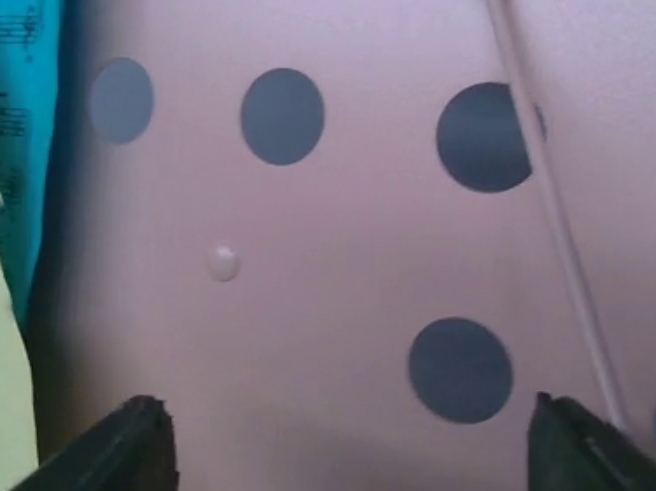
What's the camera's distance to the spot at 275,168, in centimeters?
Roughly 14.5 centimeters from the viewpoint.

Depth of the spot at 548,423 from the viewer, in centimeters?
Roughly 9.6 centimeters from the viewpoint.

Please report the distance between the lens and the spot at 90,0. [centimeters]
Roughly 16.3 centimeters.

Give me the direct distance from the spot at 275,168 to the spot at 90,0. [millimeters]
They're about 66 millimeters apart.

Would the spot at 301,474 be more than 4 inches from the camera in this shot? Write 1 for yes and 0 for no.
1

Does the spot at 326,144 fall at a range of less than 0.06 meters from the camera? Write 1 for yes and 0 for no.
0

